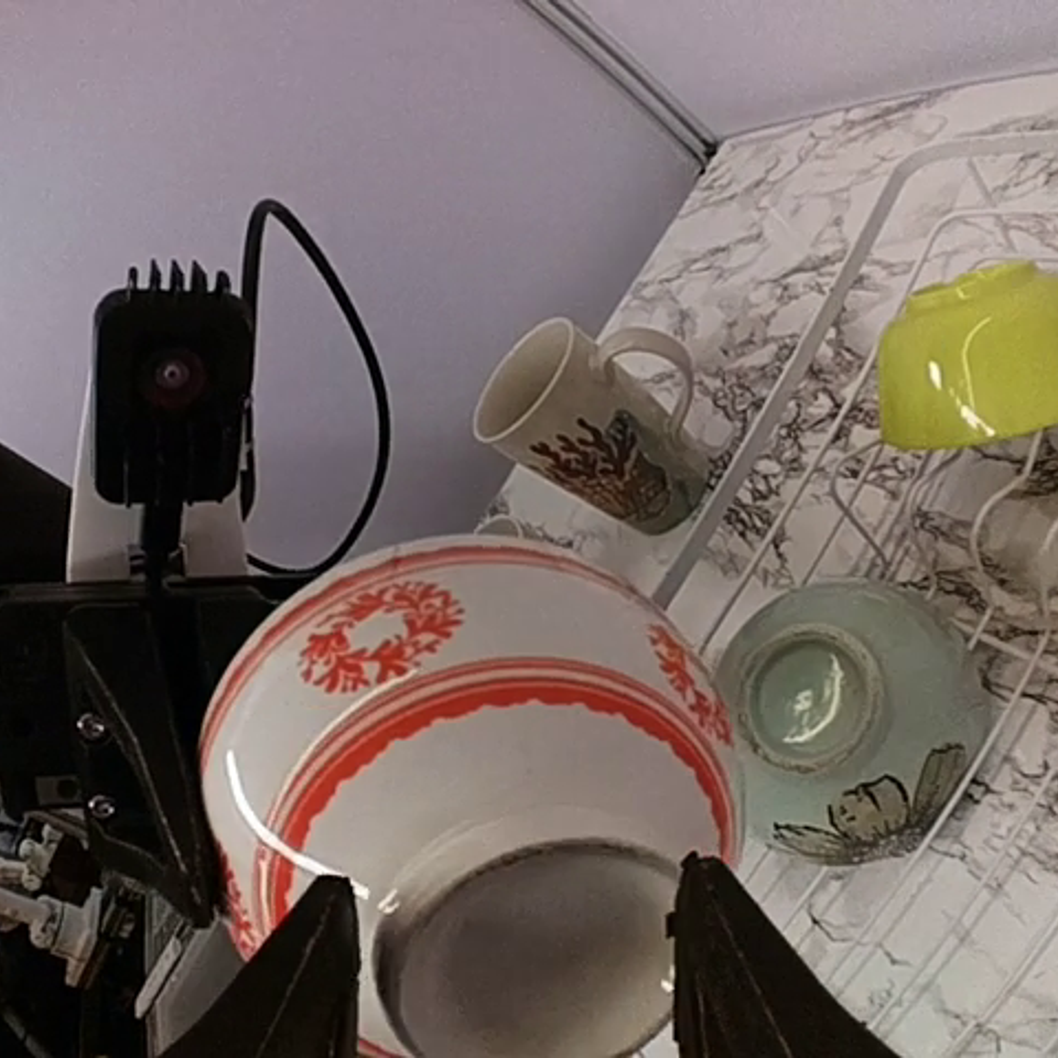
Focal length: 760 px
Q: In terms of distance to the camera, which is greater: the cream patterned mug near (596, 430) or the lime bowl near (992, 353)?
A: Probably the cream patterned mug.
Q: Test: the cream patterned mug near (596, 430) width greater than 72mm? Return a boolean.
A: true
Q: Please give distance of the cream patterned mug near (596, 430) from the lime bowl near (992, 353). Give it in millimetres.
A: About 248mm apart.
